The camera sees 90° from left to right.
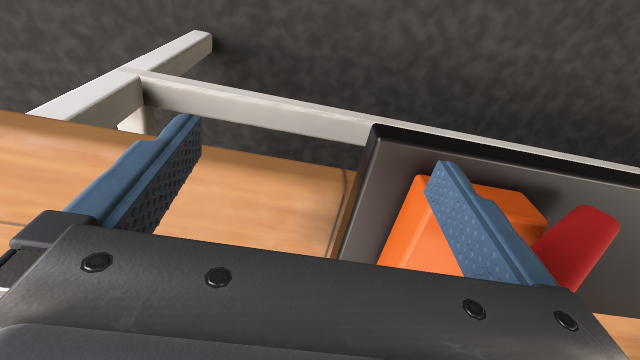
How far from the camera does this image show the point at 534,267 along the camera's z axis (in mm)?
99

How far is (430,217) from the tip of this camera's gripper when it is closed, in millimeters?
103

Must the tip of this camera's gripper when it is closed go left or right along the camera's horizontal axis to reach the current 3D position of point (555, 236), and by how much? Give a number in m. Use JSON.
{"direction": "right", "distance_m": 0.145}

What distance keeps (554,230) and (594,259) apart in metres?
0.025

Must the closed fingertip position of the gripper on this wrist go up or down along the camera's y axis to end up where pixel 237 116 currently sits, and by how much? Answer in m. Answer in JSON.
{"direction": "up", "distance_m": 0.116}

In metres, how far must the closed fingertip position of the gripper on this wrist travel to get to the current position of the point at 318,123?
0.506

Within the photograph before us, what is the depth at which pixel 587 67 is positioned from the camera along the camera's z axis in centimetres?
108.2

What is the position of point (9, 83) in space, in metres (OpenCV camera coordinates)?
(-1.064, -0.331, 1.091)

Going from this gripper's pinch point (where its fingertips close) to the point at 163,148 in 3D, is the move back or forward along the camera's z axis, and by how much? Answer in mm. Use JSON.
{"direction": "back", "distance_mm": 41}

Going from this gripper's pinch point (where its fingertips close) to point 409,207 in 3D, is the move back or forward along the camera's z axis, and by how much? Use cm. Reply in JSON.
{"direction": "forward", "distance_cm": 8.9}

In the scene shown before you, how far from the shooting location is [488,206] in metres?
0.124

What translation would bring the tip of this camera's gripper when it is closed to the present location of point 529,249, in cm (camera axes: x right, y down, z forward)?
(6.9, 3.4, -4.6)

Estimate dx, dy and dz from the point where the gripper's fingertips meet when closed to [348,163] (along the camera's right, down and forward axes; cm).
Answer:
(11.4, -5.5, 112.7)

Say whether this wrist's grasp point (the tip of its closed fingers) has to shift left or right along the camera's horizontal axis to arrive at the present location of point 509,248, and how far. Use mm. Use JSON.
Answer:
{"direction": "right", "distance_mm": 61}

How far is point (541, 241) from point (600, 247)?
43 millimetres

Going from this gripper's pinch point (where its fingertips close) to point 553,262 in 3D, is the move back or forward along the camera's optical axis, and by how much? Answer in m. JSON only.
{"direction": "forward", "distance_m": 0.022}

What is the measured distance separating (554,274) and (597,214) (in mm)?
108

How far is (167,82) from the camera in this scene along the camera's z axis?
60.3 centimetres

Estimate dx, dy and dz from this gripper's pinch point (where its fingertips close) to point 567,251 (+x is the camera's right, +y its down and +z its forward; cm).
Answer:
(14.4, 5.3, 3.3)

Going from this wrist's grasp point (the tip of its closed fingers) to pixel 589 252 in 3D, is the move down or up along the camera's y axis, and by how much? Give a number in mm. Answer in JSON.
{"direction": "down", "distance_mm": 54}
